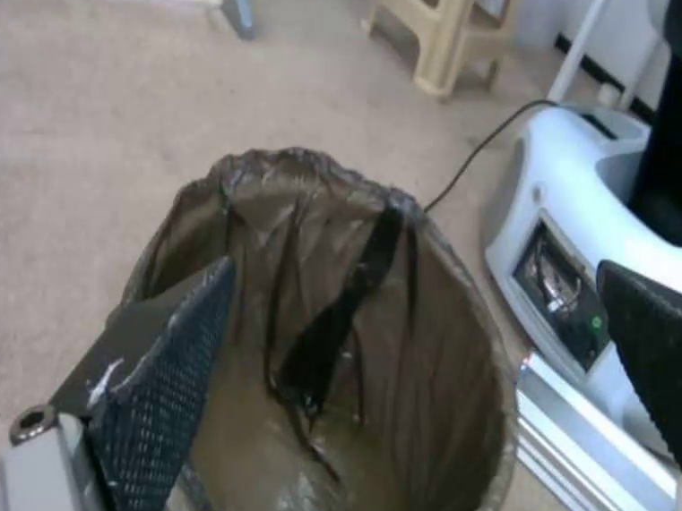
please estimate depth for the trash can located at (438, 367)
36.3 cm
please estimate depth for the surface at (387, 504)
41.2 cm
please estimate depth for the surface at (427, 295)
35.9 cm
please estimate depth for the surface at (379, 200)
35.0 cm
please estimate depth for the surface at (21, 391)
43.8 cm
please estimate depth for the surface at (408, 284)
36.8 cm
